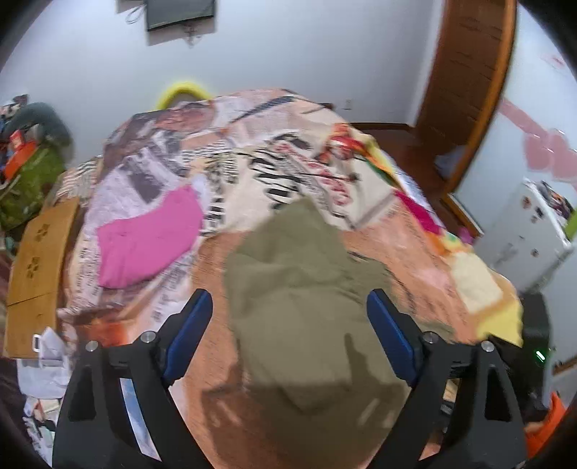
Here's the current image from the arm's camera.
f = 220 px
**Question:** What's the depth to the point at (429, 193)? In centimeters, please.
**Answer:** 130.9

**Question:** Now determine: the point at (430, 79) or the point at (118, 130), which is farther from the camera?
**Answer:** point at (430, 79)

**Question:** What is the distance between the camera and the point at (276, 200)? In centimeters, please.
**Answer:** 36.0

